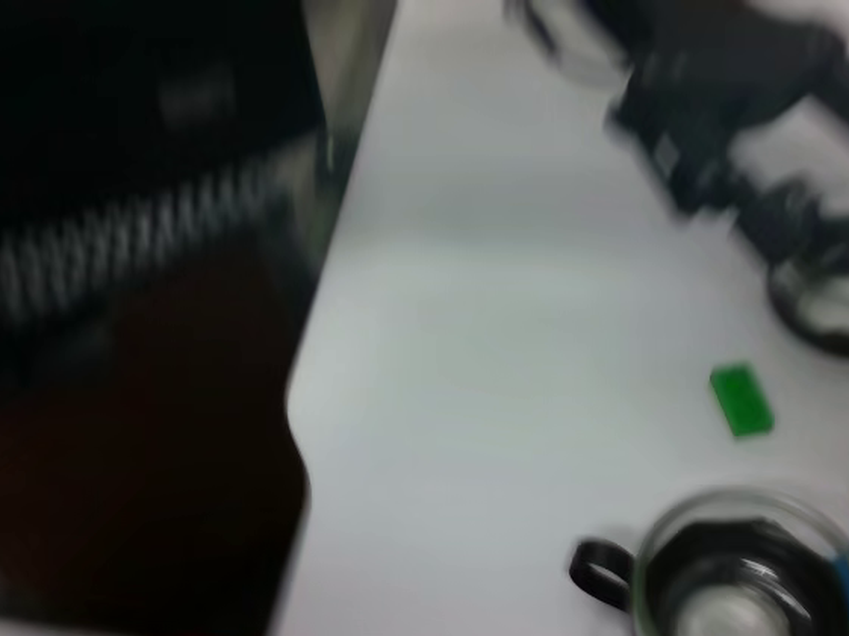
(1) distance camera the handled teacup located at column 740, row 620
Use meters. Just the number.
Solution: 0.344
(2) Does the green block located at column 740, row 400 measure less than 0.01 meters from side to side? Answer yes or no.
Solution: no
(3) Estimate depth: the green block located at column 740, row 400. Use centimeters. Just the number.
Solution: 40.1
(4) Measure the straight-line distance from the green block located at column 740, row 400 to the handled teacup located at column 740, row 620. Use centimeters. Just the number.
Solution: 9.9
